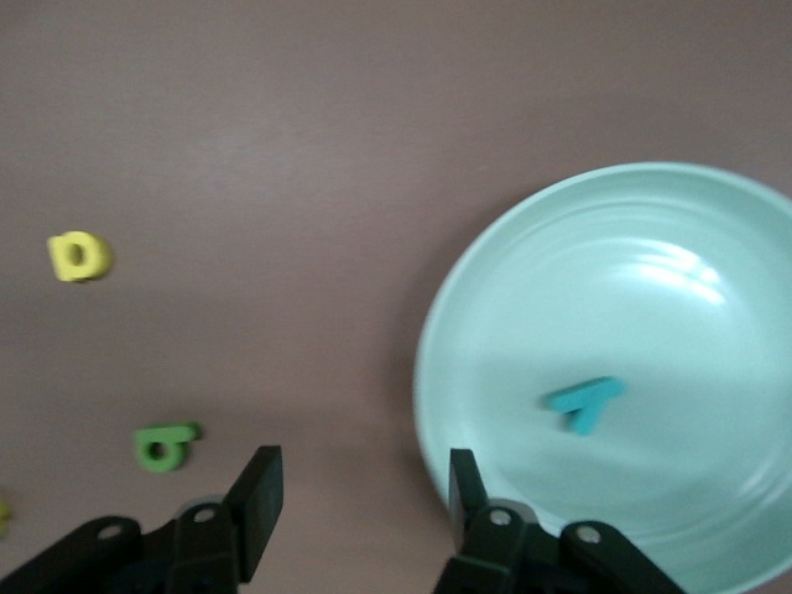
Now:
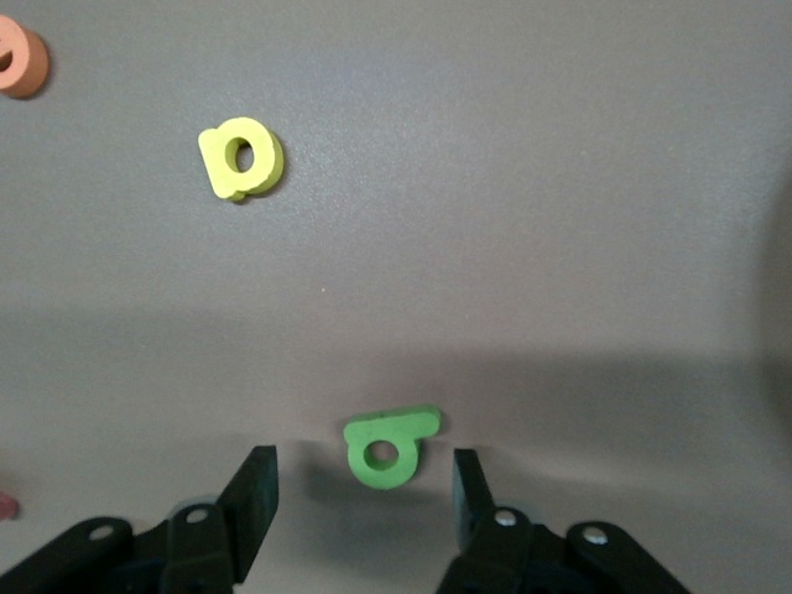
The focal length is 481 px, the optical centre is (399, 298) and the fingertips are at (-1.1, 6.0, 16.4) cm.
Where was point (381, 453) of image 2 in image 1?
[156, 450]
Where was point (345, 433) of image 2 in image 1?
[132, 437]
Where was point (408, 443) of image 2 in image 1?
[175, 445]
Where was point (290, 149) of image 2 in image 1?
[117, 247]
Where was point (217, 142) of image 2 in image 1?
[59, 246]
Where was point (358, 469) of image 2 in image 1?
[139, 460]
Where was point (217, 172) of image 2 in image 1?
[59, 265]
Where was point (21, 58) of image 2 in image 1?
out of view
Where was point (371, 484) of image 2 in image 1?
[148, 469]
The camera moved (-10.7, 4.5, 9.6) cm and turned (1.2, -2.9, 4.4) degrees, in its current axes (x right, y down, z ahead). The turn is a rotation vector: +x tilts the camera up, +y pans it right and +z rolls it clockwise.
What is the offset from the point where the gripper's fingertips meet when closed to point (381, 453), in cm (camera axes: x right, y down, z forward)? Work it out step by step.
Match in image 1: (156, 450)
Lens distortion: small
Without the rotation = (156, 450) rotated by (-1.2, 2.9, -4.4) degrees = (197, 475)
Parallax in x = 197 - 381 = -184 px
Pixels from centre = 197 - 399 = -202 px
Depth = (focal length * move right - pixels from centre * move ahead) / parallax = (481 * (-10.7) - (-202) * 9.6) / (-184) = (-5146.7 - (-1939.2)) / (-184) = -3207.5 / (-184) = 17.4 cm
Right of the camera = (x - centre x) * depth / focal length = (381 - 399) * 17.4 / 481 = -0.7 cm
Down from the camera = (y - centre y) * depth / focal length = (453 - 298) * 17.4 / 481 = 5.6 cm
From the fingertips = (right, down, depth) - fingertips = (-0.7, 5.6, 17.4) - (-1.1, 6.0, 16.4) = (0.4, -0.4, 1.0) cm
Between the fingers? maybe
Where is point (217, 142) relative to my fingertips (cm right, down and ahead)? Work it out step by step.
Match in image 1: (59, 246)
Lens distortion: small
Without the rotation = (59, 246) rotated by (-1.2, 2.9, -4.4) degrees = (92, 282)
Parallax in y = 282 - 142 = 140 px
Pixels from centre = 282 - 298 = -16 px
Depth = (focal length * move down - pixels from centre * move ahead) / parallax = (481 * 4.5 - (-16) * 9.6) / 140 = (2164.5 - (-153.6)) / 140 = 2318.1 / 140 = 16.6 cm
Right of the camera = (x - centre x) * depth / focal length = (217 - 399) * 16.6 / 481 = -6.3 cm
Down from the camera = (y - centre y) * depth / focal length = (142 - 298) * 16.6 / 481 = -5.4 cm
From the fingertips = (right, down, depth) - fingertips = (-6.3, -5.4, 16.6) - (-1.1, 6.0, 16.4) = (-5.2, -11.4, 0.2) cm
Between the fingers? no
